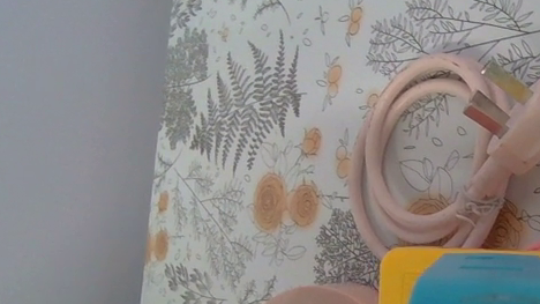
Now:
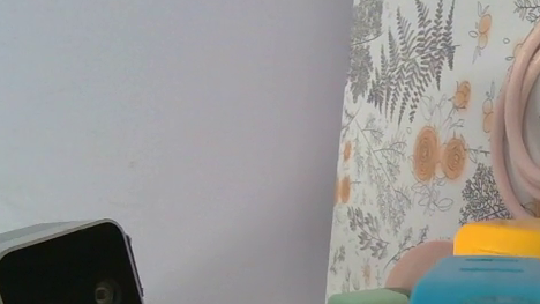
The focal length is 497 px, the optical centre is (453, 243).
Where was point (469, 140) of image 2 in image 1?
[321, 186]
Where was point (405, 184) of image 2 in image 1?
[244, 234]
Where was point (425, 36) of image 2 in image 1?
[263, 82]
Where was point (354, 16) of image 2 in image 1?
[170, 58]
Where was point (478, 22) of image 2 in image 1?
[326, 72]
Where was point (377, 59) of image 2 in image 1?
[203, 104]
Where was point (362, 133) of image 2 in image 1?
[184, 182]
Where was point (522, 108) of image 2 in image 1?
[381, 153]
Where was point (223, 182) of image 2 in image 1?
out of view
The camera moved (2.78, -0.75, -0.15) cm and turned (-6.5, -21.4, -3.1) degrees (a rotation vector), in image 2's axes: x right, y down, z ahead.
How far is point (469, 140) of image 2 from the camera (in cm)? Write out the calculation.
Same point in image 1: (321, 186)
Lens distortion: small
Corrected for the turn = (321, 186) rotated by (6.5, 21.4, 3.1) degrees = (514, 128)
Shift in x = 514 - 469 = 45 px
Pixels from centre = 514 - 453 = 61 px
Depth = (focal length * move right - pixels from centre * move ahead) / shift = (497 * 2.78 - 61 * (-0.15)) / 45 = (1381.66 - (-9.15)) / 45 = 1390.81 / 45 = 30.9 cm
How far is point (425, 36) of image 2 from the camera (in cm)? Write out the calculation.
Same point in image 1: (263, 82)
Lens distortion: small
Corrected for the turn = (263, 82) rotated by (6.5, 21.4, 3.1) degrees = (464, 24)
Shift in x = 464 - 425 = 39 px
Pixels from centre = 464 - 453 = 11 px
Depth = (focal length * move right - pixels from centre * move ahead) / shift = (497 * 2.78 - 11 * (-0.15)) / 39 = (1381.66 - (-1.65)) / 39 = 1383.31 / 39 = 35.5 cm
